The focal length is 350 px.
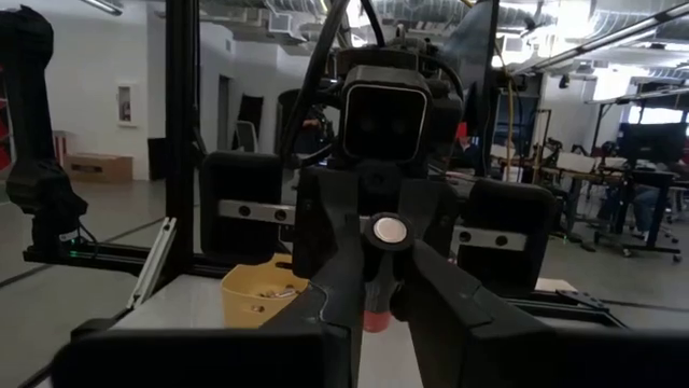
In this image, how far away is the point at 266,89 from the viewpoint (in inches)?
213.71

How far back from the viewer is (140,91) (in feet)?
16.035

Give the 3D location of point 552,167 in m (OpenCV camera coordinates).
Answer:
(2.741, -0.383, 4.623)

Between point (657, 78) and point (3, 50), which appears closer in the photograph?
point (3, 50)

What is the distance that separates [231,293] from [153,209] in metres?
4.065

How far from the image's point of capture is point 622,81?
4.908 meters

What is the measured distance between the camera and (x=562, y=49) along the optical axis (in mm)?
4717

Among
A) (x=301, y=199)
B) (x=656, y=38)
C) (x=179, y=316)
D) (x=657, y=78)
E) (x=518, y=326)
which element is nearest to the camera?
(x=518, y=326)

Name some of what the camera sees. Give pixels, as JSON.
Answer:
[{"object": "yellow tray", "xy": [264, 290]}]

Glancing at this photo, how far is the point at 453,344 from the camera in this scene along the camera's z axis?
2.59 inches

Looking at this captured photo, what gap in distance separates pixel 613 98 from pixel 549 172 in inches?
58.27

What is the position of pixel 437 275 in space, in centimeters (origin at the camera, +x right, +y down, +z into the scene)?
(2.1, 1.8, 7.9)

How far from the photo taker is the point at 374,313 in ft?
0.379

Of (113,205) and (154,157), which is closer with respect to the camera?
(113,205)

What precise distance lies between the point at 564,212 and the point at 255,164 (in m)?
5.205

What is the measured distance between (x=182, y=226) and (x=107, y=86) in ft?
17.899

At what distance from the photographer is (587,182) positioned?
449.3 centimetres

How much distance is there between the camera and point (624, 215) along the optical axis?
13.452 ft
